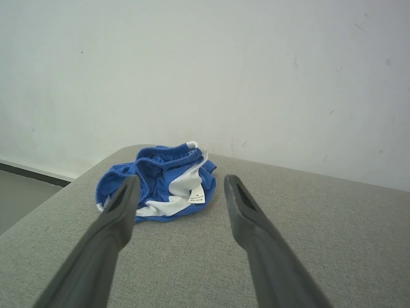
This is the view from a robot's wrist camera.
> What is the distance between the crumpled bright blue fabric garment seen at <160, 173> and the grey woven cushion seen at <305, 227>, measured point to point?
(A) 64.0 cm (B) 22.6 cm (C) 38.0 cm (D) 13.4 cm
(B)
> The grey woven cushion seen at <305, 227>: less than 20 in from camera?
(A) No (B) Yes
(B)
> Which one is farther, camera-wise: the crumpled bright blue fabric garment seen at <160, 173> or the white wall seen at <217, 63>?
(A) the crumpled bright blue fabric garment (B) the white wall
(B)
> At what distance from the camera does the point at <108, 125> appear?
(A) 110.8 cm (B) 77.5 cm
(B)
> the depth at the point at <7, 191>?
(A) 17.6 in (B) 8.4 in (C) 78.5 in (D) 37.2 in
(D)
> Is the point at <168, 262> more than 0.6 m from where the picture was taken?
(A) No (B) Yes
(A)
